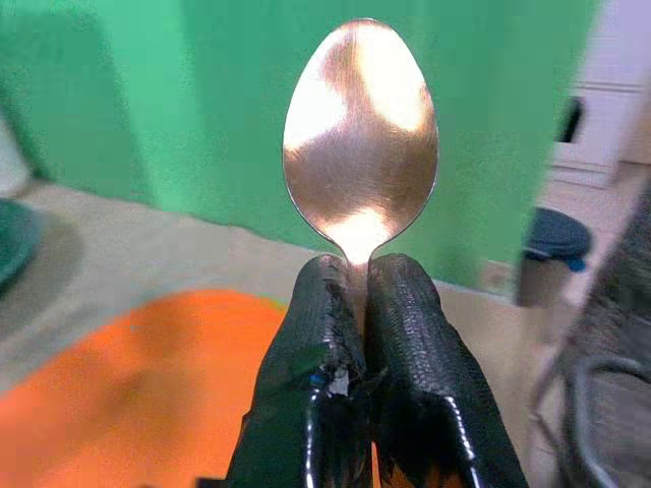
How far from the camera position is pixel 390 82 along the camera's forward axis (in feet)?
0.34

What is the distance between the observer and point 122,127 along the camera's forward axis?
1.239 ft

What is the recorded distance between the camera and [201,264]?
0.35 metres

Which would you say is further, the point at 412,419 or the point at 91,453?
the point at 91,453

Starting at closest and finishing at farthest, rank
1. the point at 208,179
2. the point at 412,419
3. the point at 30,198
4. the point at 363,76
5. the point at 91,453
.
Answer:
the point at 412,419 → the point at 363,76 → the point at 91,453 → the point at 208,179 → the point at 30,198

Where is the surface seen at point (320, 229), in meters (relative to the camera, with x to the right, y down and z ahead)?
(-0.001, -0.003, 0.106)

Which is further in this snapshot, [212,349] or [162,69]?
[162,69]

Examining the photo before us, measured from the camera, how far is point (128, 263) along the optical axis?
0.35 meters

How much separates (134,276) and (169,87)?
0.506 ft

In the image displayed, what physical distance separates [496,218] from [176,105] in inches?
10.16

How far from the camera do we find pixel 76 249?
371mm

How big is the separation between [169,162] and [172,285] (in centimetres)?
11.6

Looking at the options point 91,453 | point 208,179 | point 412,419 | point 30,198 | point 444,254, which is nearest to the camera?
point 412,419

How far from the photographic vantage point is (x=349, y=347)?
65mm

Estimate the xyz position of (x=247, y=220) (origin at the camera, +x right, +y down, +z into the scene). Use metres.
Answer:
(-0.069, -0.017, 0.362)

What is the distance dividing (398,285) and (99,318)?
283mm

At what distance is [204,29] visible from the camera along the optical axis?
0.28m

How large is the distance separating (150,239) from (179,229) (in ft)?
0.09

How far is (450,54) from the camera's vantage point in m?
0.22

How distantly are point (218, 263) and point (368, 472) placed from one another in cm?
30.1

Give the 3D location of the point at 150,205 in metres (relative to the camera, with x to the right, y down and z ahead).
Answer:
(-0.179, -0.034, 0.418)

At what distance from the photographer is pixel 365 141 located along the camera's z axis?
10.5cm

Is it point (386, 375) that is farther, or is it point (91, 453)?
point (91, 453)
